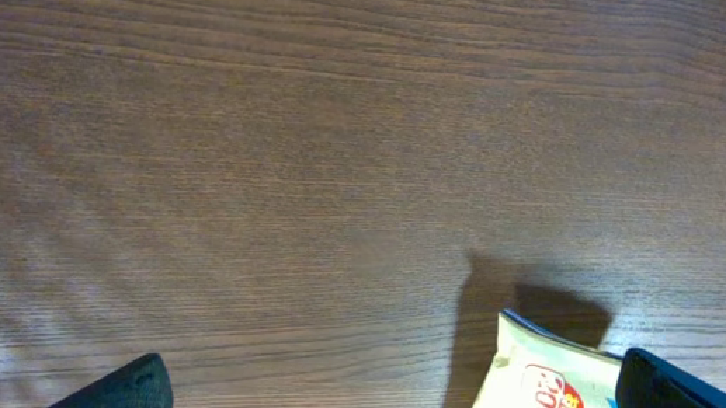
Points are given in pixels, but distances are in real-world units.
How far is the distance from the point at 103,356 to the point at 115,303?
0.102 ft

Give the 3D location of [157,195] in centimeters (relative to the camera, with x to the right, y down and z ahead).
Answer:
(-10.1, -0.4, 23.3)

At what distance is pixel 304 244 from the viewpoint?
0.245m

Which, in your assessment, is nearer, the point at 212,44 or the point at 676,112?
the point at 212,44

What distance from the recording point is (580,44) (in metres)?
0.238

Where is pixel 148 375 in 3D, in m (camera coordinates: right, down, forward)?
(-0.041, 0.033, 0.090)

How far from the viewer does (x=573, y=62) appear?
0.240 m

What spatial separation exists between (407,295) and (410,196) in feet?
0.187

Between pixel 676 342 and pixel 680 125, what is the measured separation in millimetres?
144

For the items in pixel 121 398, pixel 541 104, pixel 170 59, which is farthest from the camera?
pixel 541 104

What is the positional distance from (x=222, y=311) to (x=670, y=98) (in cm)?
27.9

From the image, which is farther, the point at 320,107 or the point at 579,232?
the point at 579,232

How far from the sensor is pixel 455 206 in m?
0.250

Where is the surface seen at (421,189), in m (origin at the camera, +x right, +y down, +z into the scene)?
(0.032, -0.008, 0.246)

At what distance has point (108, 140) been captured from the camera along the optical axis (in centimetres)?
22.5

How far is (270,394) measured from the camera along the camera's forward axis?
0.858 ft

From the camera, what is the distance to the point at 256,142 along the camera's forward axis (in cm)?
23.2

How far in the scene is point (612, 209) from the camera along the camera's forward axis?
260mm

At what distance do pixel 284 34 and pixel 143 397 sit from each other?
0.589 feet

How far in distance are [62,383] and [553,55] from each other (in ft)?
1.026

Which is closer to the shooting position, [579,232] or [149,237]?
[149,237]

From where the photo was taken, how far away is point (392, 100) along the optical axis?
23.5 cm

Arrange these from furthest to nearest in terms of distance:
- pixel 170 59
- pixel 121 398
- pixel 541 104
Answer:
pixel 541 104 → pixel 170 59 → pixel 121 398
